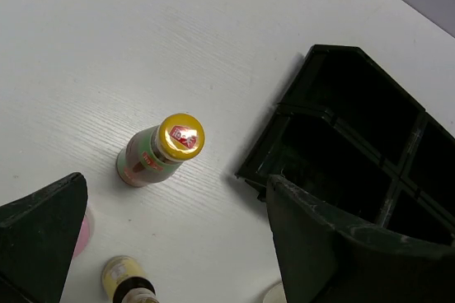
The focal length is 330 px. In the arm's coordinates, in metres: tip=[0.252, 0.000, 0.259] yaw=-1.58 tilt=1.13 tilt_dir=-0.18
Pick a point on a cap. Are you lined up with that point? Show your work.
Cap: pixel (180, 132)
Where the gripper would land, going straight down: (110, 201)
Offset right in the picture ≈ 0.023 m
Offset up in the picture ≈ 0.039 m
Picture right, in the arm's axes = (cos(yaw), sin(yaw)) = (cos(-1.58), sin(-1.58)) = (-0.009, -1.000)
Picture up, in the arm's axes = (-sin(yaw), cos(yaw)) = (1.000, -0.009)
Move = offset right × picture right + offset up × picture up = 0.023 × (-0.009, -1.000) + 0.039 × (1.000, -0.009) = (0.039, -0.023) m
Goal = tip + move = (0.252, 0.000) + (0.039, -0.023) = (0.291, -0.023) m
Distance to move = √(0.039² + (-0.023)²) = 0.045 m
Lined up (within 0.02 m)? 0.045 ≥ 0.02, so no
